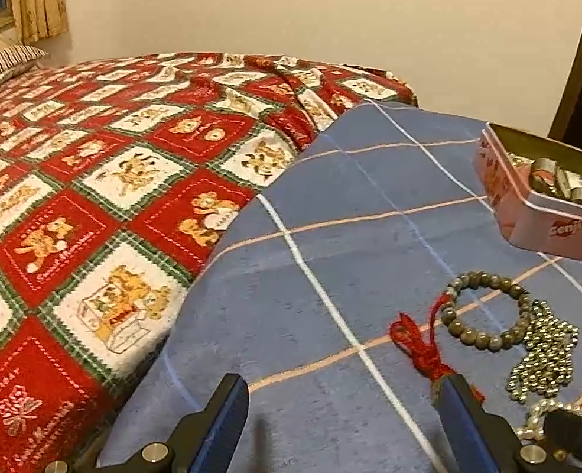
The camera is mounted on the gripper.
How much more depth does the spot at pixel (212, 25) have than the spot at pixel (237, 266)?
1.379 m
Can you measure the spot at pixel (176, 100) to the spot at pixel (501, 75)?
1.273 m
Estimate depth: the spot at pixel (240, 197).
0.291 m
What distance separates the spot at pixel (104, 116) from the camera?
0.437 m
